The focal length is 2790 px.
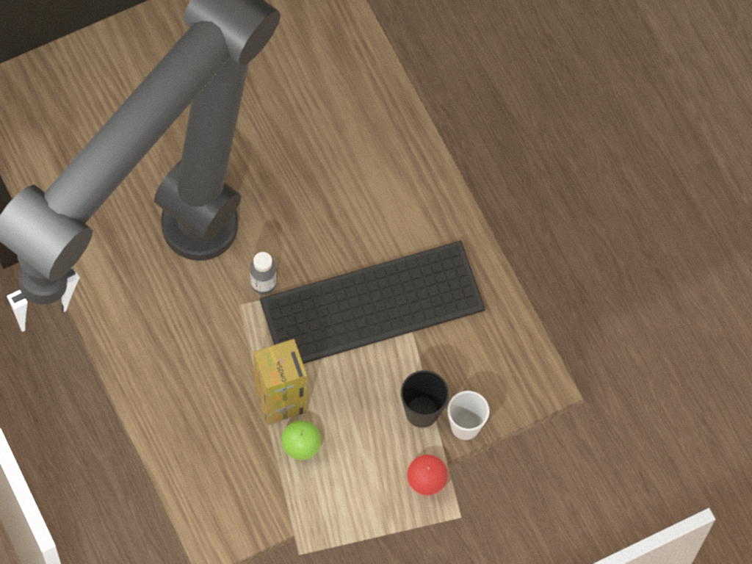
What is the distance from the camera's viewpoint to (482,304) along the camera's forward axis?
4706 mm

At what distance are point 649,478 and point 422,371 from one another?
44.99 inches

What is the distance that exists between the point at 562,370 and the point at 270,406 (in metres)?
0.508

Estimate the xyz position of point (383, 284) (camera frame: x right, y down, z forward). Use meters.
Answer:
(0.013, 0.004, 4.710)

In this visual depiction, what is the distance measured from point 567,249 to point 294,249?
1.131m

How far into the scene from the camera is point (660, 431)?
18.424 feet

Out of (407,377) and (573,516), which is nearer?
(407,377)

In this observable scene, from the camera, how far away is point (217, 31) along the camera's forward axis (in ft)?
13.571

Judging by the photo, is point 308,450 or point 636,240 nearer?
point 308,450

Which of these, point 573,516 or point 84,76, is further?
point 573,516

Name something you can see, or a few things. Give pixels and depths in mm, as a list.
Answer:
- keyboard (374, 302): 4698 mm
- cup (467, 414): 4650 mm

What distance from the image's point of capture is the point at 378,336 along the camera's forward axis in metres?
4.681

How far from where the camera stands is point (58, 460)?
18.240 feet

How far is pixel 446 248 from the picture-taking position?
15.547ft

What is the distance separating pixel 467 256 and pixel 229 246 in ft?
1.328

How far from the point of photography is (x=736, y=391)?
18.534ft

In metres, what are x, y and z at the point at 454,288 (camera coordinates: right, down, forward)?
(0.133, 0.011, 4.711)

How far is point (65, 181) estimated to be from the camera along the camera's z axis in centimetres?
409.3
